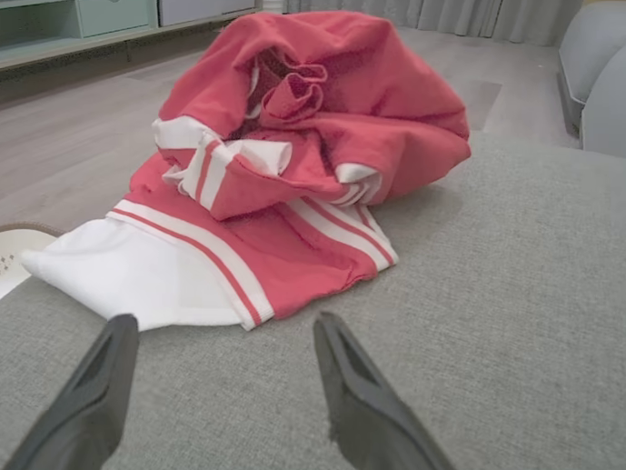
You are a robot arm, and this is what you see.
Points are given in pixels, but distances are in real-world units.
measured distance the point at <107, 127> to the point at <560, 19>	310.5 centimeters
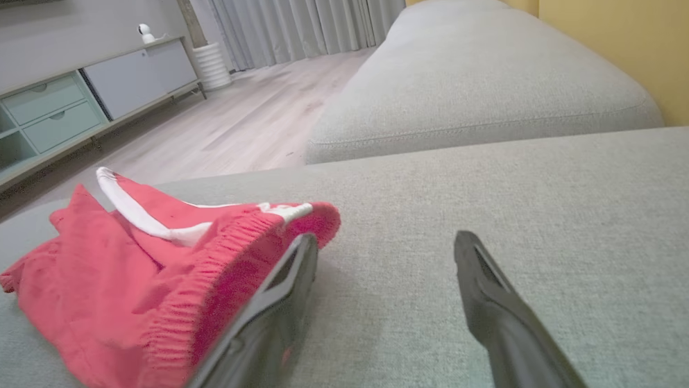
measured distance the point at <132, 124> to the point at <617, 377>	323.8 centimeters
